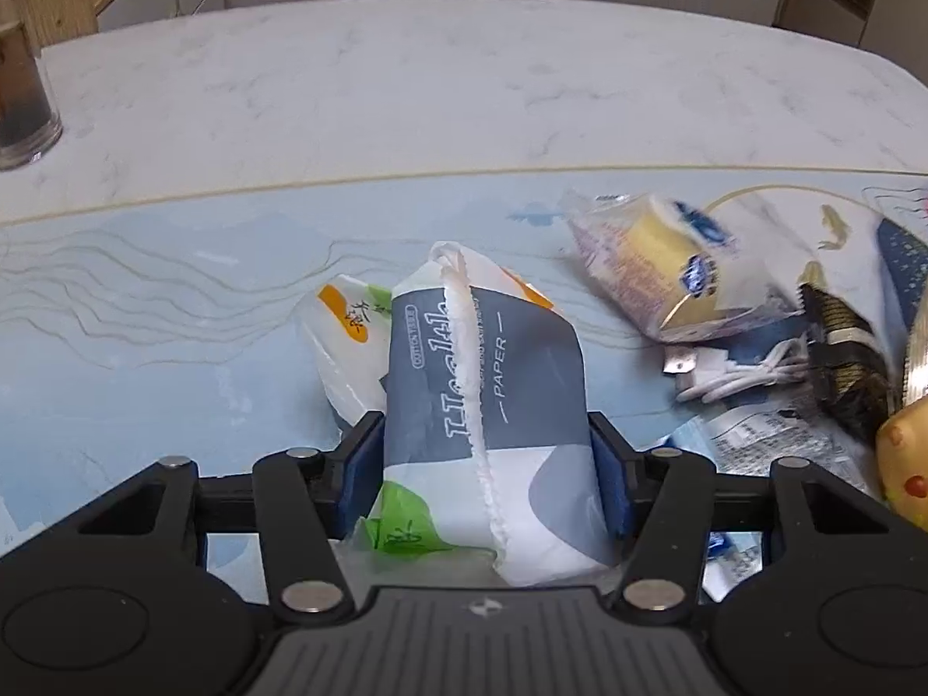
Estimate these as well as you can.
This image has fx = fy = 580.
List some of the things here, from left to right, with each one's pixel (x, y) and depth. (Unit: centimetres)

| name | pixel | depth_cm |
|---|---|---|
| white charger cable | [708, 374] | 22.6 |
| black snack wrapper | [849, 378] | 19.2 |

